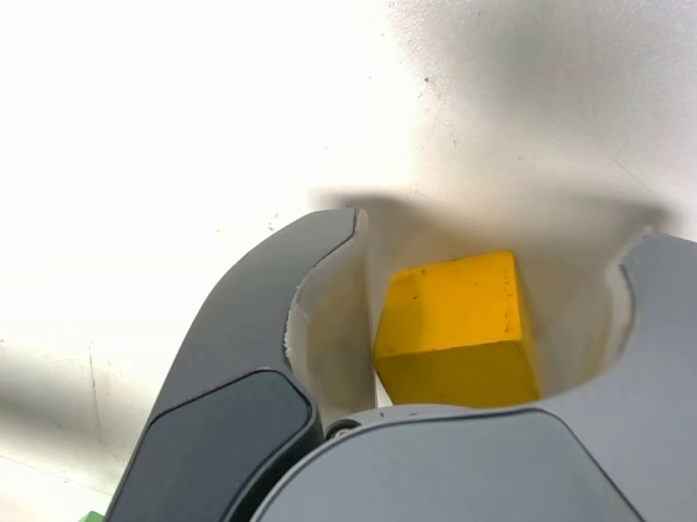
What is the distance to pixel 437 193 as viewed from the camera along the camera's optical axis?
140 mm

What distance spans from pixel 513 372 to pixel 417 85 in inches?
3.04

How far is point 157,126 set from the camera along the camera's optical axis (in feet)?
0.486

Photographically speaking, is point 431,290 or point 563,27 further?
point 431,290

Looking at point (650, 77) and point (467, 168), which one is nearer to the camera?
point (650, 77)

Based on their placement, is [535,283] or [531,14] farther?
[535,283]

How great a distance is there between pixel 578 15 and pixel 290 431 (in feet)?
0.351

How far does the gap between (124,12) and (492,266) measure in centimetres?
12.3

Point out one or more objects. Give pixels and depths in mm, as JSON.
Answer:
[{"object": "yellow cube", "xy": [454, 328], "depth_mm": 125}]

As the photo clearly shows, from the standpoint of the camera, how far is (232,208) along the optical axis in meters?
0.159

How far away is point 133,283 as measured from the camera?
191 millimetres

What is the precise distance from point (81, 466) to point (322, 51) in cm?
28.9

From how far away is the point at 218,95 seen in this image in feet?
0.452

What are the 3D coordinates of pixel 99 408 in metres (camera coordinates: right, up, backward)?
(-0.128, -0.076, -0.250)

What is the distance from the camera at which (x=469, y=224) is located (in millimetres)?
143

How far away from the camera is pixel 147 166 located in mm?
157

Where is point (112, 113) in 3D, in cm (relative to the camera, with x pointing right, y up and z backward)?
(-7.2, 4.5, -14.9)

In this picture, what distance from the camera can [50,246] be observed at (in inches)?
7.47
